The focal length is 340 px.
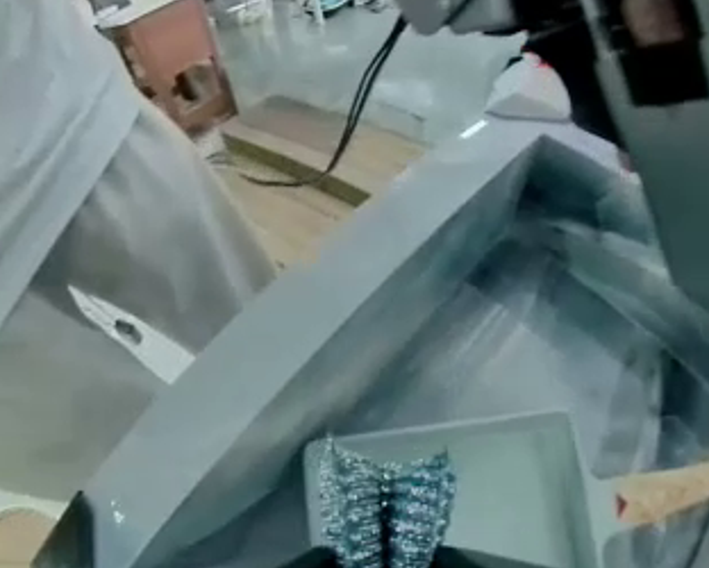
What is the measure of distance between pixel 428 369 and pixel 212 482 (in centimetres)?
19.6

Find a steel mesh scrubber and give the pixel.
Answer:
[387, 537]

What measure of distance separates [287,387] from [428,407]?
0.482 feet

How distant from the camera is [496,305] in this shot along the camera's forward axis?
31.6 cm

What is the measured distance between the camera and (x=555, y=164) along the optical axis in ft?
0.928

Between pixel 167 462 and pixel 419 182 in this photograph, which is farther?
pixel 419 182

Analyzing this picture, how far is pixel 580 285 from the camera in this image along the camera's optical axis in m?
0.326

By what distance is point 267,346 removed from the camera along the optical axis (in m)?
0.173

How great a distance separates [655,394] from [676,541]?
5.73 inches

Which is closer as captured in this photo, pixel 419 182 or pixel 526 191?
pixel 419 182

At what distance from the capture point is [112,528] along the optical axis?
0.124 metres

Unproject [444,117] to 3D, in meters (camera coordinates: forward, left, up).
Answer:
(1.249, -0.313, 0.626)

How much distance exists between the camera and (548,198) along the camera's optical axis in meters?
0.308

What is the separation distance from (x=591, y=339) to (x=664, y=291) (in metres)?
0.085

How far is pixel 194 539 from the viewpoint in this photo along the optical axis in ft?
0.496

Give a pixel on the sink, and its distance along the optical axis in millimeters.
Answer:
[326, 360], 183 millimeters

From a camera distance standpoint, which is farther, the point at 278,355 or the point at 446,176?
the point at 446,176

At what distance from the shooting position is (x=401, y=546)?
0.256 feet

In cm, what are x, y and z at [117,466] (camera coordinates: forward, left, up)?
(14.2, 12.5, -8.5)

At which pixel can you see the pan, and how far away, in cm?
[512, 485], 21.7 cm
